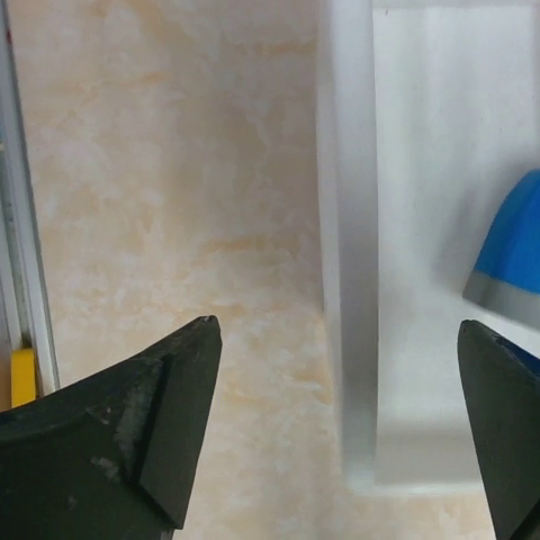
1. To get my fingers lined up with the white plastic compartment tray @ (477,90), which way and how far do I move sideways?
My estimate is 0.047 metres right.
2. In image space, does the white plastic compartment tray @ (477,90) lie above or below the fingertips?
In the photo, the white plastic compartment tray @ (477,90) is above the fingertips.
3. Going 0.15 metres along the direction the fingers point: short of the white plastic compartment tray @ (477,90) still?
no
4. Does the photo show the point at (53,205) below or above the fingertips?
The point at (53,205) appears above the fingertips in the photo.
